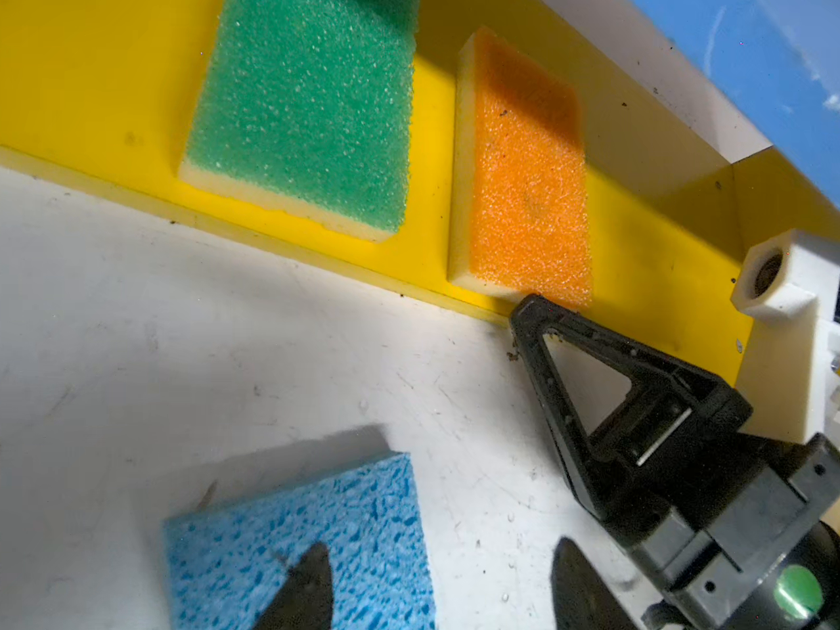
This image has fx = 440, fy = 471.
<question>Taking leftward in the camera view as positive, is the sideways position of the orange sponge seen at (525, 173) minus that of the gripper negative or positive?
A) negative
B) positive</question>
<answer>A) negative</answer>
<question>Reading the photo as a north-up map, which of the orange sponge seen at (525, 173) or the green sponge seen at (310, 77) would you reach first when walking in from its southern edge?
A) the green sponge
B) the orange sponge</question>
<answer>B) the orange sponge</answer>
<question>When listing objects in order starting from the image's left edge, does the orange sponge seen at (525, 173) come before or after the gripper?
A) after
B) before</question>
<answer>A) after</answer>
